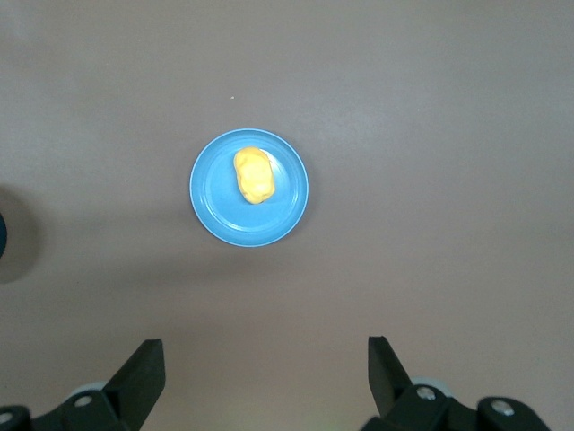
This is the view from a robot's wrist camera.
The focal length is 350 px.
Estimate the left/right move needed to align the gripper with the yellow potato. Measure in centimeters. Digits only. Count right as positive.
-4.4

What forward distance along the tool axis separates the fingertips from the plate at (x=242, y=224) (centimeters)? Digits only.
44.3

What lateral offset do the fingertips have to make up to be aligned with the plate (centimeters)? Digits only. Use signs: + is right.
-6.6

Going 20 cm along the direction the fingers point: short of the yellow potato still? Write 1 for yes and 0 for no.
1

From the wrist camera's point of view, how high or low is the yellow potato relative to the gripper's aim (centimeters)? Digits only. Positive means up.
9.8

